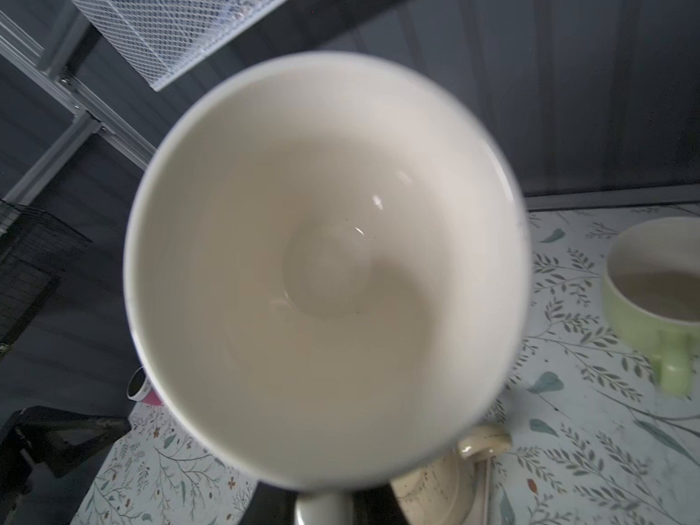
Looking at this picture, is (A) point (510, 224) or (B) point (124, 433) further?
(B) point (124, 433)

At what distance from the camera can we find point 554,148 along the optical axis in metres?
0.366

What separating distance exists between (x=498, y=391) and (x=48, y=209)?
0.810 meters

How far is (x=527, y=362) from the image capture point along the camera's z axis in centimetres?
33.4

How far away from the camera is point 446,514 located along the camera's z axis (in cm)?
24.6

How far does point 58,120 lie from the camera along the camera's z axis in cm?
56.7

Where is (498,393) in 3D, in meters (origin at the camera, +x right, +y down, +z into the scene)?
(0.029, 0.024, 0.064)

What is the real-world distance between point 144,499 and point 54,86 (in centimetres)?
80.3

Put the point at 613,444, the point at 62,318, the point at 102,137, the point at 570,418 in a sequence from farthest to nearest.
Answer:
the point at 102,137 > the point at 62,318 > the point at 570,418 > the point at 613,444

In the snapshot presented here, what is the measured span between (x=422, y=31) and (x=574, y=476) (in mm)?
406

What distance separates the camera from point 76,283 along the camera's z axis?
1.969 feet

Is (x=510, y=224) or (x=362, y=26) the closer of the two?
(x=510, y=224)

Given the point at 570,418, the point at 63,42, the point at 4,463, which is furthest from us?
the point at 63,42

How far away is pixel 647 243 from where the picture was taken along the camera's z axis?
26.5 cm

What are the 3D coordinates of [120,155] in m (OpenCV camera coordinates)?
(-0.528, -0.228, 0.656)

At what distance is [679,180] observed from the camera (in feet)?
1.163

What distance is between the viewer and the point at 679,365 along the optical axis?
0.722ft

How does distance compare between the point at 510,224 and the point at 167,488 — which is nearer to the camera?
the point at 510,224

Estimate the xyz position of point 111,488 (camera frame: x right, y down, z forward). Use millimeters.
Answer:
(-52, 46, 63)

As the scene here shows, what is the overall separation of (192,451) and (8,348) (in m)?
0.318

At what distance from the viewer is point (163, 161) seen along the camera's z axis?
6.1 centimetres

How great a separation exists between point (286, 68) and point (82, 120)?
2.580 ft

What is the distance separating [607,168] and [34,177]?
0.905m
